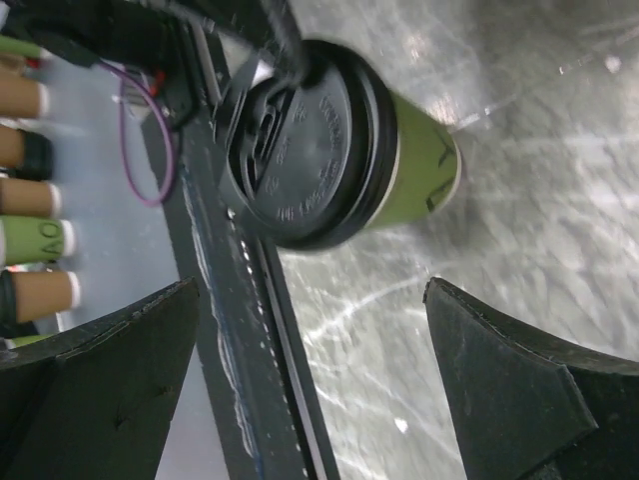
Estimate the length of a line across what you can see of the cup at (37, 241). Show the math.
Real span ≈ 6.8 cm
Edges: (37, 218), (37, 261)
Span in pixels = 261 − 218 = 43 px
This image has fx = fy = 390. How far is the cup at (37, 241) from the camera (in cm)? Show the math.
Depth = focal length × real span / span in pixels = 390 × 6.8 / 43 = 61.7 cm
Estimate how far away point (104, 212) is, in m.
0.562
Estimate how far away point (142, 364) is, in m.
0.103
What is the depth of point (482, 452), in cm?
9.7
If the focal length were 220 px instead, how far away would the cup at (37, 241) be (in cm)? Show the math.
Depth = focal length × real span / span in pixels = 220 × 6.8 / 43 = 34.8 cm
